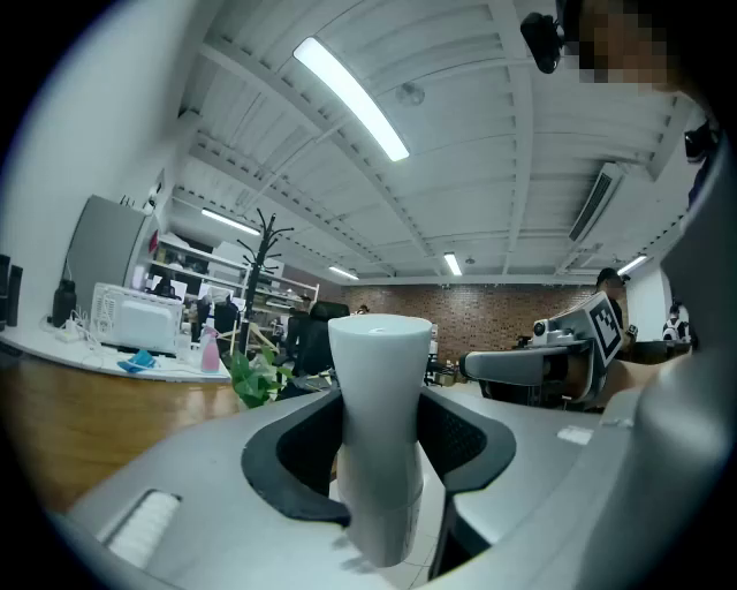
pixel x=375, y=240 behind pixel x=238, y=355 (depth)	10.4 feet.
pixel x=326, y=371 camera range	4.1 feet.
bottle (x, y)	x=378, y=437
